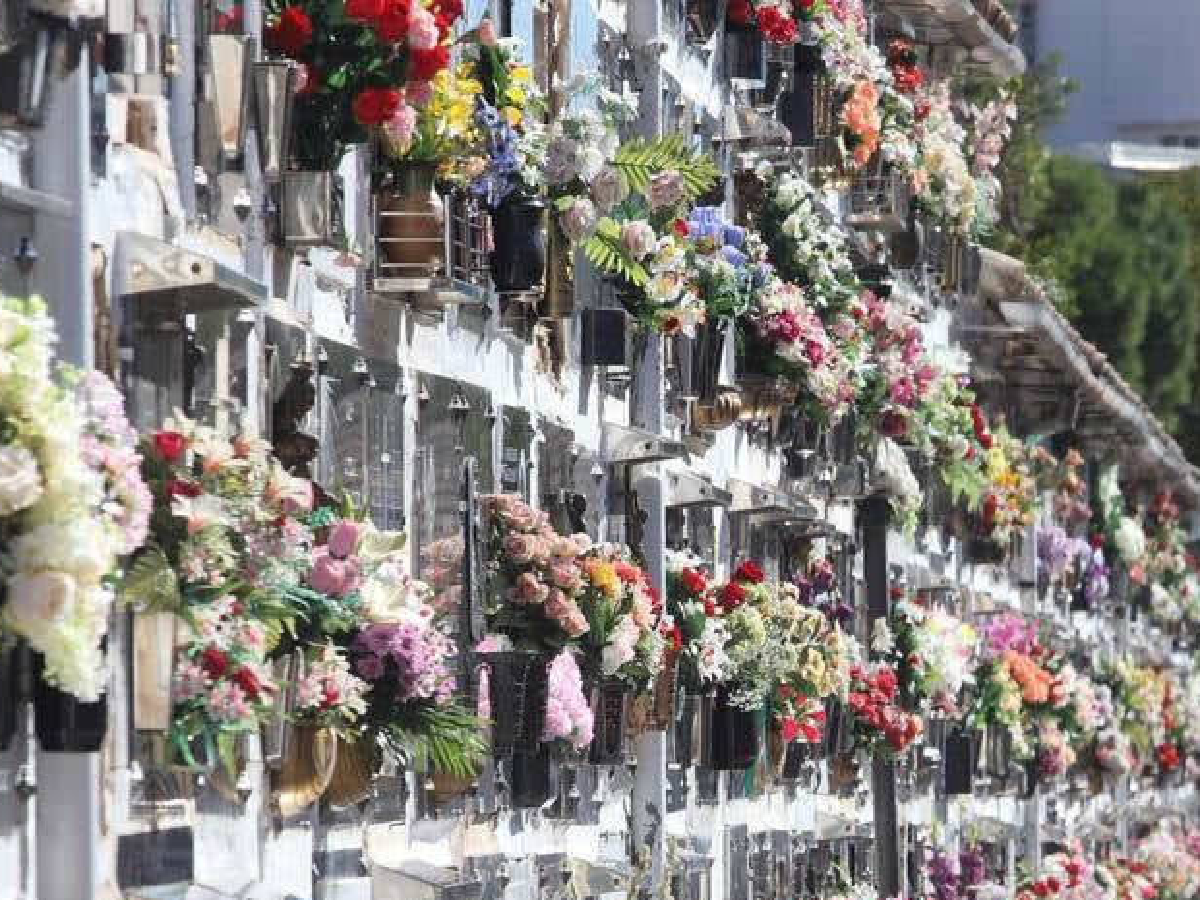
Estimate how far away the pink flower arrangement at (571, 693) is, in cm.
1560.2
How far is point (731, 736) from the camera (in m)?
20.422
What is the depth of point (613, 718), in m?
17.344
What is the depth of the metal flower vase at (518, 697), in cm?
1524.2
